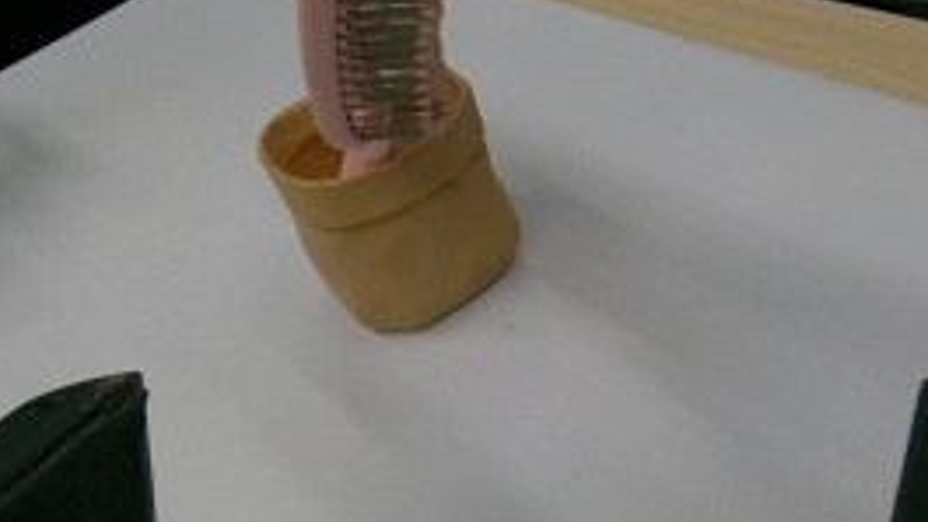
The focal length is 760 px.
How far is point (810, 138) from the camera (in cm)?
31.9
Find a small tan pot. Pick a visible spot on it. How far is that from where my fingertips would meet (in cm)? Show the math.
Where the fingertips would meet: pixel (503, 383), depth ≈ 11.2 cm
Small tan pot: pixel (411, 229), depth ≈ 26.2 cm
Ahead = object depth − fingertip depth = 26.2 − 11.2 = 15.0 cm
Right of the fingertips ≈ -2.0 cm
Down from the fingertips ≈ -4.4 cm
Distance = √(ahead² + right² + down²) = √(15.0² + (-2.0)² + (-4.4)²) = 15.8 cm
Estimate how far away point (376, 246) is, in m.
0.26
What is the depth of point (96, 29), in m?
0.56
